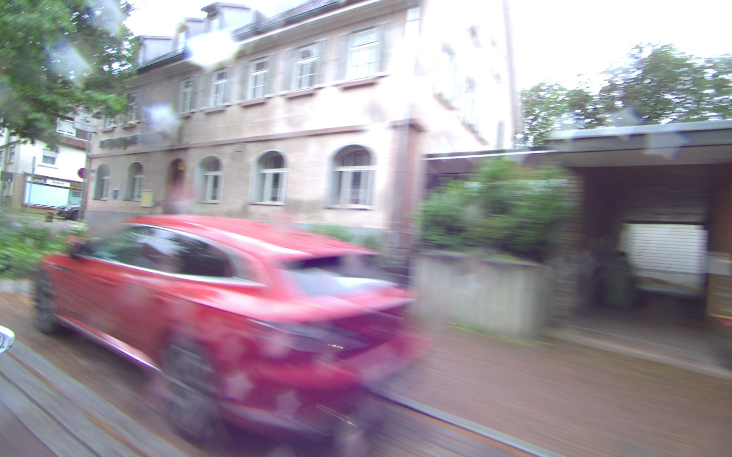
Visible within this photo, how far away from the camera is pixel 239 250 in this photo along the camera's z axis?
8.89ft

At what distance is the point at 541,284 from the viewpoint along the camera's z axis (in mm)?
6526

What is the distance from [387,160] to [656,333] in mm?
6763

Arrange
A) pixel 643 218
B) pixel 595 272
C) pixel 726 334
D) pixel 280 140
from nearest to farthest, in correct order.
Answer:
pixel 726 334
pixel 595 272
pixel 280 140
pixel 643 218

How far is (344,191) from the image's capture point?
35.8 feet

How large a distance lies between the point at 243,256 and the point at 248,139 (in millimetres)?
11106

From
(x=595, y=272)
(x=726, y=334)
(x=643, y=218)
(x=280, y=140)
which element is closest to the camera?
(x=726, y=334)

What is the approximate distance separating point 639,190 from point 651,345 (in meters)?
4.10

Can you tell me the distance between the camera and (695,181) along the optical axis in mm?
7617

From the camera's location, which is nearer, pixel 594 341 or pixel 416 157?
pixel 594 341

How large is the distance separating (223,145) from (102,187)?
10190 millimetres

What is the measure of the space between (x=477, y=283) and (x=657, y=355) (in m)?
2.95

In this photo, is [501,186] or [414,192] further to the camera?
[414,192]

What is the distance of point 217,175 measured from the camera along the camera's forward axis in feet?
46.7

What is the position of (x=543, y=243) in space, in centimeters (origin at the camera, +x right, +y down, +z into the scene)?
(322, 8, 688)

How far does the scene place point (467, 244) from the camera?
7.64m

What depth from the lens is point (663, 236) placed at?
49.1 feet

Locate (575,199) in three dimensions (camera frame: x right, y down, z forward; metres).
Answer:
(4.08, -0.73, 7.36)

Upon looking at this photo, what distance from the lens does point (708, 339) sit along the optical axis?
6.96 meters

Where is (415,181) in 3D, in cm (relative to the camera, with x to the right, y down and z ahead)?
(123, -143, 975)

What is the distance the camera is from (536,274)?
632 centimetres

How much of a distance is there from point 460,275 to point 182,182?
12755 mm
